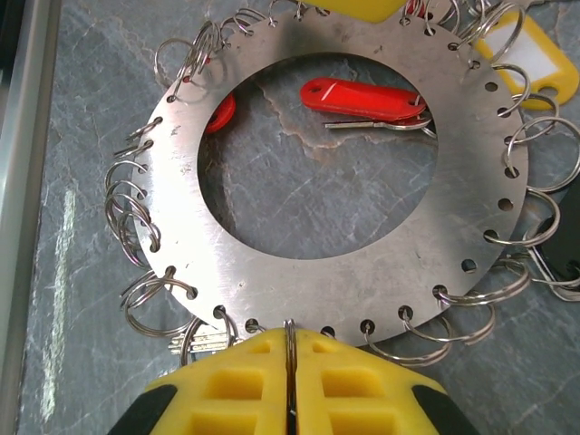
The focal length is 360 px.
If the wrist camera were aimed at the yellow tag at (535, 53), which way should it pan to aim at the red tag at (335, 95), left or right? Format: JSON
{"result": "left"}

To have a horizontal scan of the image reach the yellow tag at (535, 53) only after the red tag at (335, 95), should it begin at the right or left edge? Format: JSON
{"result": "left"}

